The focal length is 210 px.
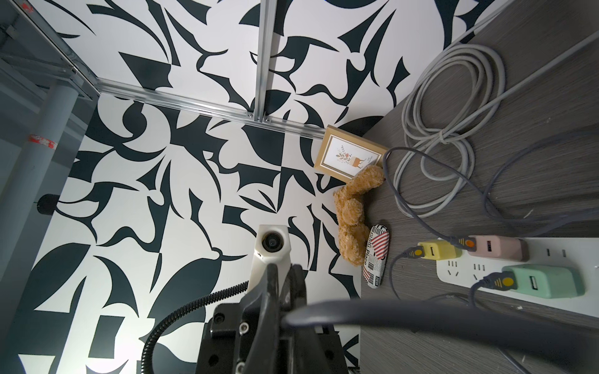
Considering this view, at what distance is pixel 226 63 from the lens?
22.13 inches

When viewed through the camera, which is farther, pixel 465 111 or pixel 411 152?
pixel 411 152

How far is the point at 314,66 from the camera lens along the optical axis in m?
0.55

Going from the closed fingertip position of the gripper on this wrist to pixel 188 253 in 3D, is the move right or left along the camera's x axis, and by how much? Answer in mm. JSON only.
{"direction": "left", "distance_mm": 305}

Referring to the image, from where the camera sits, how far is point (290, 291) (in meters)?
0.09

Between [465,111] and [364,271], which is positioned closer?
[465,111]

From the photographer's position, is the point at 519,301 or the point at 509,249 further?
the point at 519,301

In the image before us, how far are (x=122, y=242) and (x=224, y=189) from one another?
0.32 meters

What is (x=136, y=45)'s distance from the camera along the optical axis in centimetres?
53.8

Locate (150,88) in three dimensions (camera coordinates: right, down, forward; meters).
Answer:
(-0.451, -0.308, 0.688)

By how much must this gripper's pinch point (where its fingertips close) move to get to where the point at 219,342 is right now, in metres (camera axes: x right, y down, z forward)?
(-0.048, 0.049, 0.051)

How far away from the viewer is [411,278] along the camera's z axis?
1.525 ft

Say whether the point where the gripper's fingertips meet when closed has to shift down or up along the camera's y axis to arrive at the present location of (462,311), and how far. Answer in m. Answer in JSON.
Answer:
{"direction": "up", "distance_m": 0.025}

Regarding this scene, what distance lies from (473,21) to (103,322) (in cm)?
107.7

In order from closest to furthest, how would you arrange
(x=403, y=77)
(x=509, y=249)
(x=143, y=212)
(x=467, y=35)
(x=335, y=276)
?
1. (x=509, y=249)
2. (x=467, y=35)
3. (x=403, y=77)
4. (x=143, y=212)
5. (x=335, y=276)

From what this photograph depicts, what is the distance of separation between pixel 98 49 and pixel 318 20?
58.7cm

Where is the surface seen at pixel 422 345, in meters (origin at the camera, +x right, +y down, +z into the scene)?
(0.267, 0.290, 0.415)

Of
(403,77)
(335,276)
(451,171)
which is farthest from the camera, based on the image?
(335,276)

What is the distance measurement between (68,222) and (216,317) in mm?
721

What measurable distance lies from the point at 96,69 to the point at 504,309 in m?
1.07

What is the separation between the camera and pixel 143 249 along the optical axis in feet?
2.03

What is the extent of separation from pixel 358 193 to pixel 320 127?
0.29 metres

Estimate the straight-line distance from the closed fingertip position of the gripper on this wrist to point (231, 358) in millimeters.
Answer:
78

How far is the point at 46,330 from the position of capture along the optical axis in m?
0.54

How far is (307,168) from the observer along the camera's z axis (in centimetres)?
78.7

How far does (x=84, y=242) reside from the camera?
0.59 m

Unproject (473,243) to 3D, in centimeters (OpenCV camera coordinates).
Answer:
(24.4, 6.7, 27.5)
